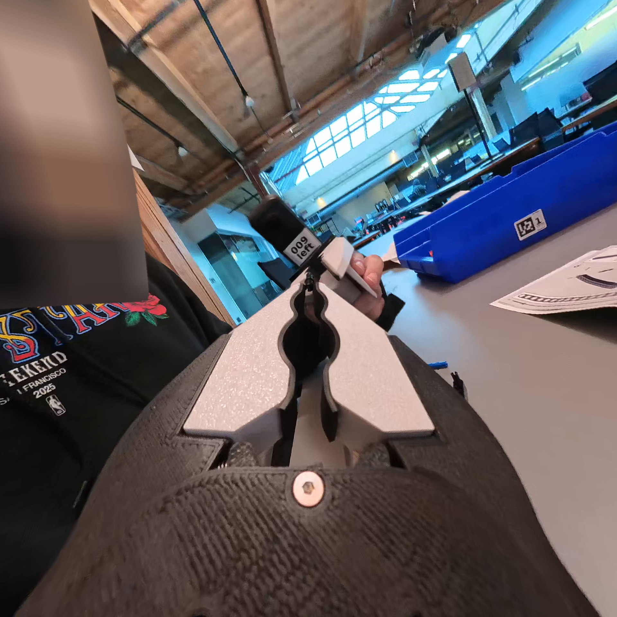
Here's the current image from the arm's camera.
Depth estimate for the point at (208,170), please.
498 centimeters

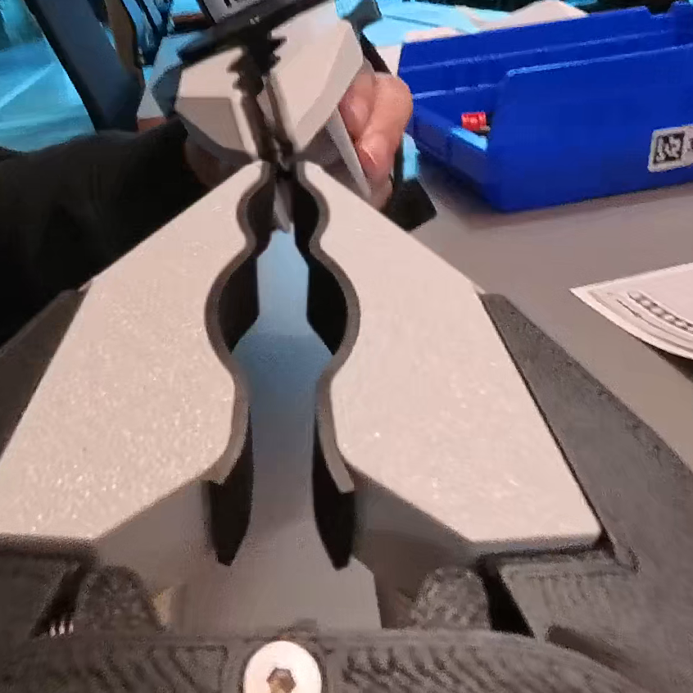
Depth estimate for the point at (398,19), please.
151 centimeters

